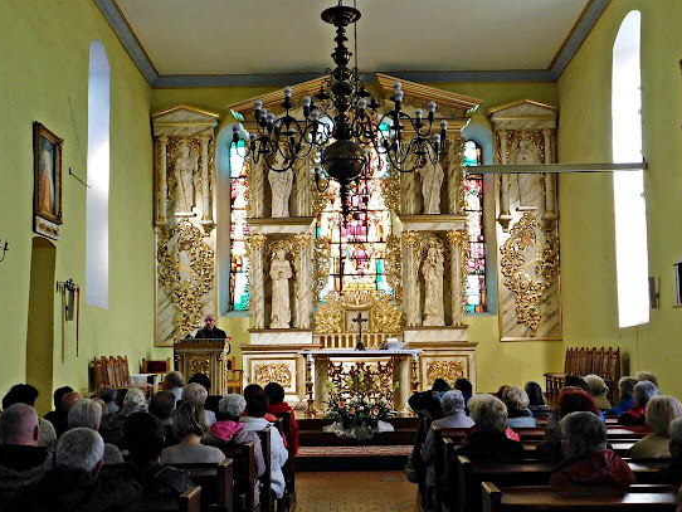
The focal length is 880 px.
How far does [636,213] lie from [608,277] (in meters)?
1.00

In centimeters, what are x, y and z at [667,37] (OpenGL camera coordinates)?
(353, 237, -960)

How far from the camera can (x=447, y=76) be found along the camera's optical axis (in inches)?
598

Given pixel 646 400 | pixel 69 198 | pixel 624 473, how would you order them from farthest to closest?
1. pixel 69 198
2. pixel 646 400
3. pixel 624 473

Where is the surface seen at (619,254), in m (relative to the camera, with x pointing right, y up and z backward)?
(3.71, 0.02, -11.75)

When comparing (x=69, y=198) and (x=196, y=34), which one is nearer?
(x=69, y=198)

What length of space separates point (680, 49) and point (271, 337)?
759 cm

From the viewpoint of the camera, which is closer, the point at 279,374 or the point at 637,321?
the point at 637,321

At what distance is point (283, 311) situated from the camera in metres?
14.3

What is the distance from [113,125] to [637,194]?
722cm

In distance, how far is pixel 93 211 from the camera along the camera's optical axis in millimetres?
11930

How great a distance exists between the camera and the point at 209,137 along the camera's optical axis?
14.9 m

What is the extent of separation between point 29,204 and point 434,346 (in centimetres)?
713

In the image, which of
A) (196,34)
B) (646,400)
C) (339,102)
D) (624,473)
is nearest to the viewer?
(624,473)

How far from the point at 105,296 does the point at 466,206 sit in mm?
6293

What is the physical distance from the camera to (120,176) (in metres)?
12.7

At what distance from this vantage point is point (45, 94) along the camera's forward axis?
9560 mm

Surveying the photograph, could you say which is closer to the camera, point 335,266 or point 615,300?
point 615,300

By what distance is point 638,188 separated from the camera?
1153 cm

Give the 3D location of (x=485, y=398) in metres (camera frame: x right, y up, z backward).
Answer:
(0.82, -0.81, -5.00)

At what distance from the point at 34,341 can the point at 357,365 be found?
465 cm

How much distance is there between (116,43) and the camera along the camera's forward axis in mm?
12730

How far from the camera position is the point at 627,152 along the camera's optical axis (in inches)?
460
